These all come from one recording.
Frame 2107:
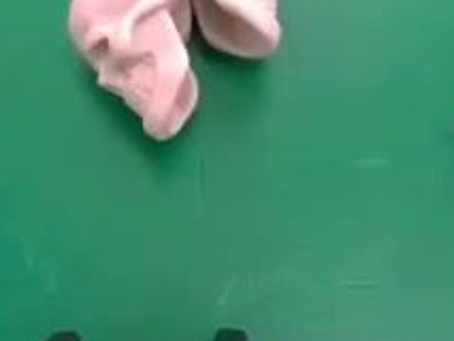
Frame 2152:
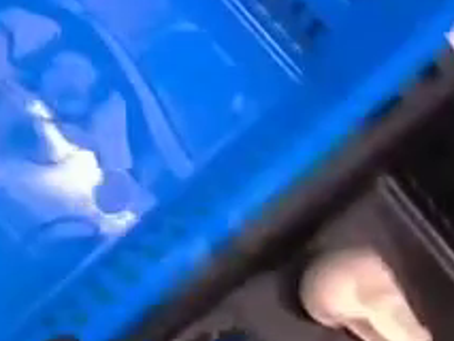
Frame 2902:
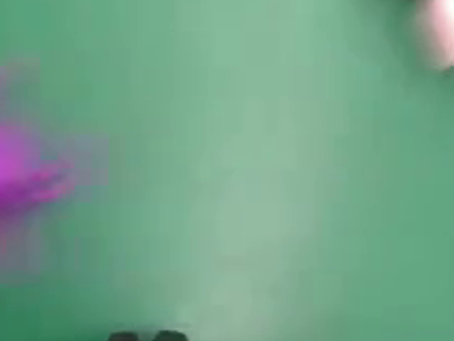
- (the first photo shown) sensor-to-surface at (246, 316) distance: 0.098 meters
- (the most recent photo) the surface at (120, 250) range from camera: 0.113 meters
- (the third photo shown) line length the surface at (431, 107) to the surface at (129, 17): 0.057 meters
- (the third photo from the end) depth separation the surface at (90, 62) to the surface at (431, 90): 0.021 meters
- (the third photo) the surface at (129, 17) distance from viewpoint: 0.121 meters
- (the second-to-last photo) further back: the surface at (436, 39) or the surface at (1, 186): the surface at (1, 186)
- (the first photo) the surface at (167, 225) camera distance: 0.100 meters
